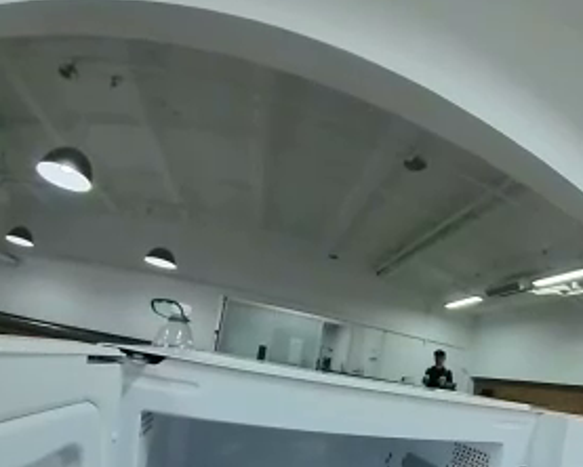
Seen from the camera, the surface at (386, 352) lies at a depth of 188.9 in.
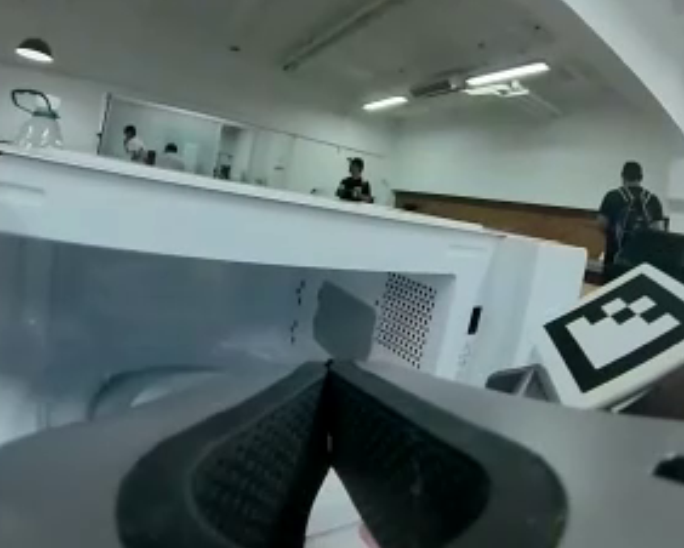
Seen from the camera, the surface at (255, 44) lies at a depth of 168.5 in.
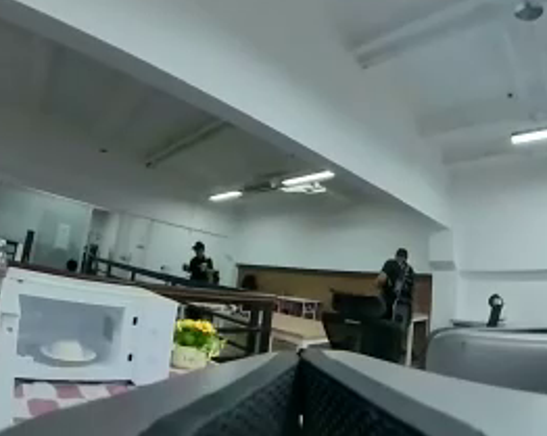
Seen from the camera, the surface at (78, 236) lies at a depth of 206.8 in.
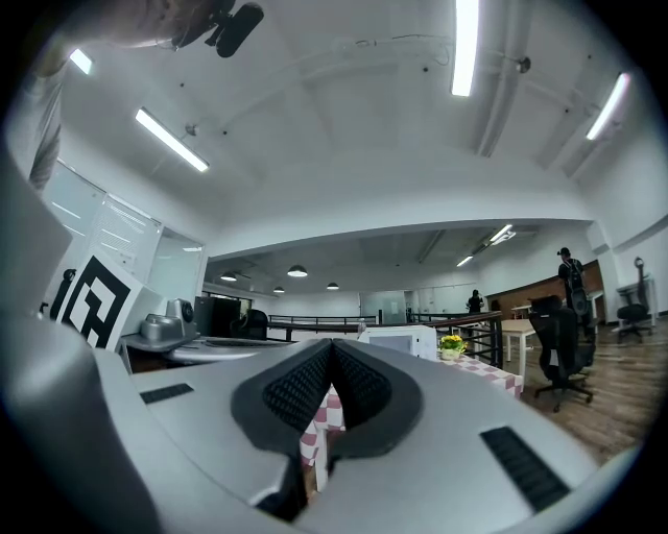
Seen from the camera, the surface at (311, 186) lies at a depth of 98.0 in.
